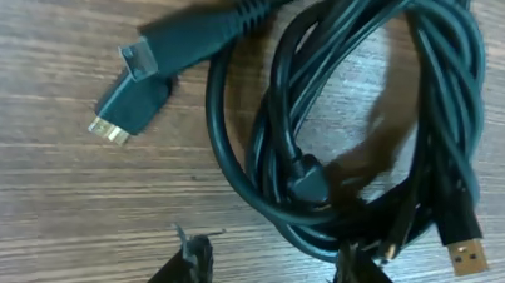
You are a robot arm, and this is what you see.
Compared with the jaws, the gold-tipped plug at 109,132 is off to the left.
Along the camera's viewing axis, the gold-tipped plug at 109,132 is 132 mm out.
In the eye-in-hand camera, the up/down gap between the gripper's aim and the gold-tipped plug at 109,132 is 10 mm up.
